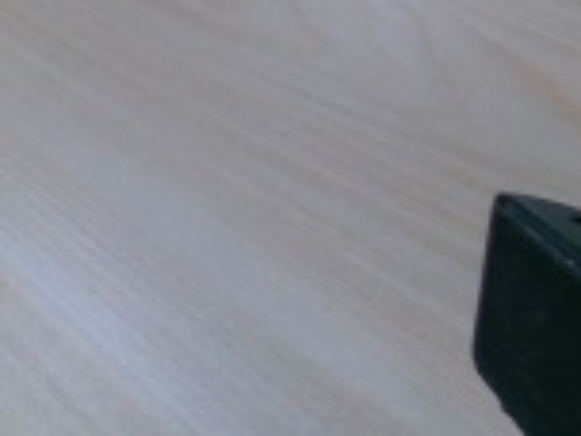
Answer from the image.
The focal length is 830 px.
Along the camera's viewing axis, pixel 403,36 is 21.6 cm out.
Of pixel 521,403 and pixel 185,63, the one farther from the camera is pixel 185,63.
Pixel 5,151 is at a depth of 20.0 cm.
